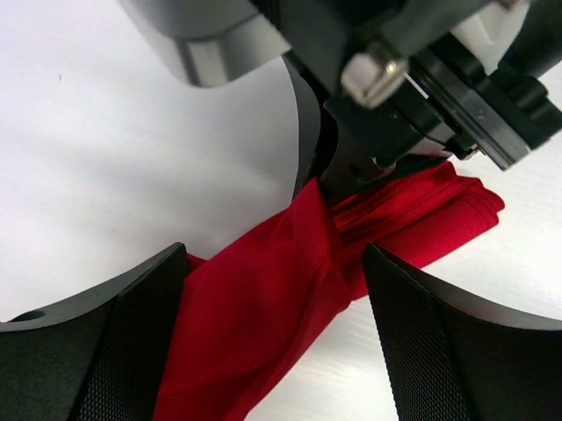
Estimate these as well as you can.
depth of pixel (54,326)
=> 0.066 meters
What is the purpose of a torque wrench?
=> A torque wrench is used to tighten a fastener to a specified torque.
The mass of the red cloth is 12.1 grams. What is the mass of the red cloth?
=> The mass of the red cloth is 12.1 grams.
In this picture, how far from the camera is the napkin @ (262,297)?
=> 0.160 meters
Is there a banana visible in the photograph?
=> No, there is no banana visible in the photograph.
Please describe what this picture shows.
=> The picture shows a black and grey robotic gripper touching a piece of folded red fabric on a pale surface, with two dark, ridged fingers visible at the lower edge.
